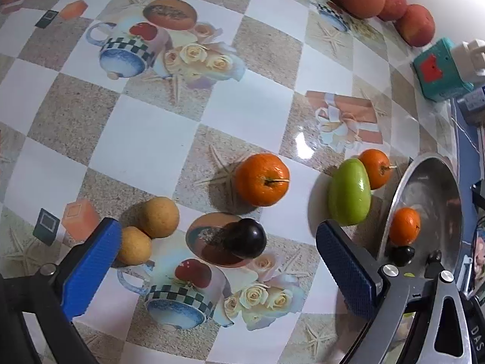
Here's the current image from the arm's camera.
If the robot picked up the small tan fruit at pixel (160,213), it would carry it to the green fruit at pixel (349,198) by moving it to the right in the frame.
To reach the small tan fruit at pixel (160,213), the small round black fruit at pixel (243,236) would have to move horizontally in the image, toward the left.
